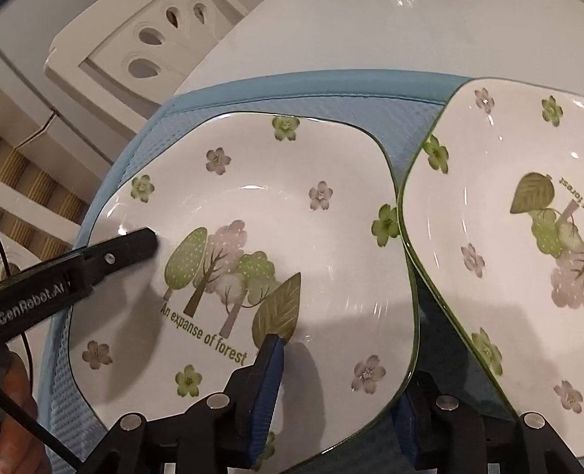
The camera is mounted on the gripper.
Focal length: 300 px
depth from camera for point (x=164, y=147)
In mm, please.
About 227 millimeters.

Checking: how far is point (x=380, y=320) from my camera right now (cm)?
About 9.4 centimeters.

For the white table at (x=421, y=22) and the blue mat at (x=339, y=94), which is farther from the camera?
The white table.

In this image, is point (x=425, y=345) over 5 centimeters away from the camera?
Yes.

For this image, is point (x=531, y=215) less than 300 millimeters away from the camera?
Yes.

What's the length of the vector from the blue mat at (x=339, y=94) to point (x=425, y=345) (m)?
About 0.165 meters.

